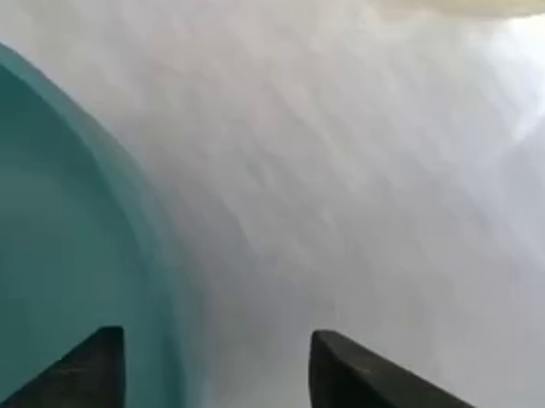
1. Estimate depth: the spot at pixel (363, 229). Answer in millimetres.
168 millimetres
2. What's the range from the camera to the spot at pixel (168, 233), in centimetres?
17.9 centimetres
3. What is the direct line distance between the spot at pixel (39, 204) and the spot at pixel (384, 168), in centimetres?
9.5 centimetres
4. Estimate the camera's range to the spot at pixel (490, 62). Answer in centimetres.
16.4 centimetres
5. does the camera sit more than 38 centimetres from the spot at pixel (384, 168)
No
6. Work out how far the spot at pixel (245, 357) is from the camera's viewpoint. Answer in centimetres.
17.4 centimetres
